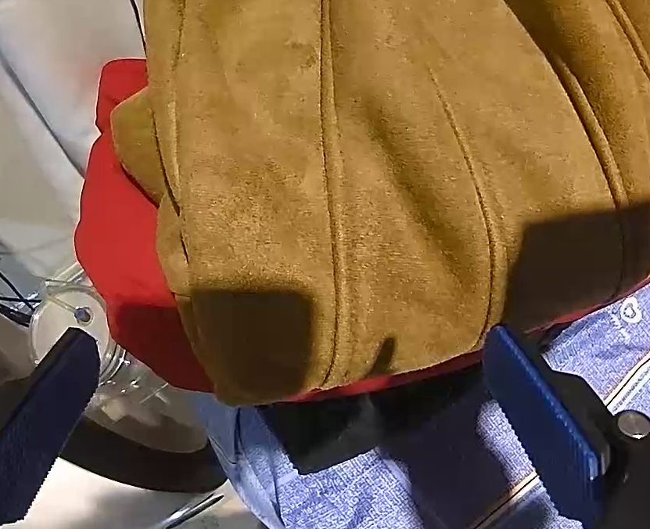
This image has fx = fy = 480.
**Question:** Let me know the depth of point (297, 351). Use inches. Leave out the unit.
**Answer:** 7.2

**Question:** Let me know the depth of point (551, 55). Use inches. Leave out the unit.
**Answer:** 7.6

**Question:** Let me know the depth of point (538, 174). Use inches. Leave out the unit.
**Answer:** 7.1

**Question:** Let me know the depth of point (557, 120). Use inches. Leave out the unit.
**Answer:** 7.3

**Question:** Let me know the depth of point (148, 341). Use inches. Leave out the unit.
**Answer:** 9.3

